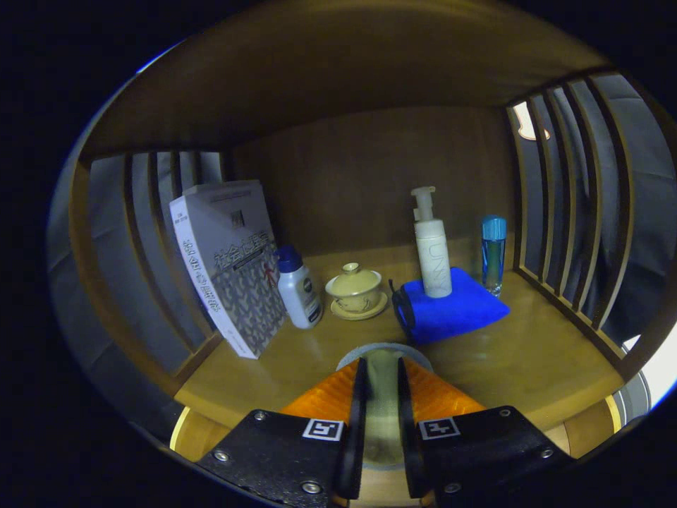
What's the spatial distance between the saucer at (362, 316) and the white pump bottle at (431, 258)? A rough figure will do.
Around 134 mm
What's the spatial distance between point (448, 365) and the wooden countertop at (528, 360)? A rough figure will do.
Around 93 mm
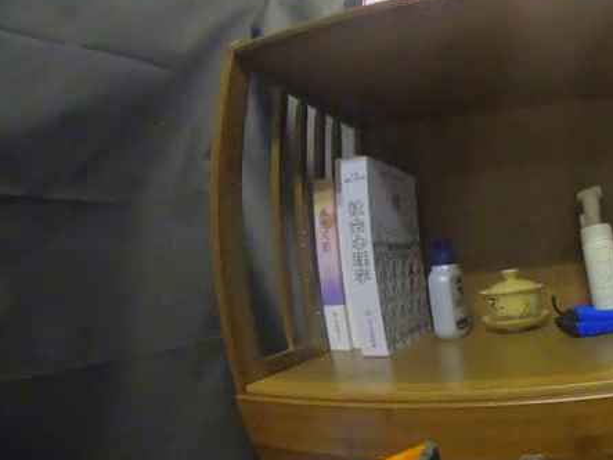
What's the spatial distance between the lidded tan cup at (514, 301) and the small white bottle at (447, 291)? A rough figure will do.
Around 81 mm
What's the spatial distance between the pump bottle at (601, 251) and the countertop at (544, 363)? A rough figure will do.
Around 231 mm
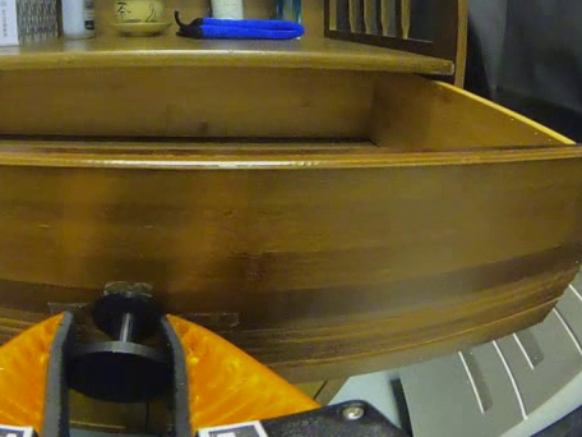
What's the spatial distance between the drawer knob at (120, 358) and the little lidded pot at (138, 8)? A rough figure will do.
Around 481 mm
What's the spatial distance between the countertop at (170, 51) and point (197, 115)? A rough figure will do.
Around 146 mm
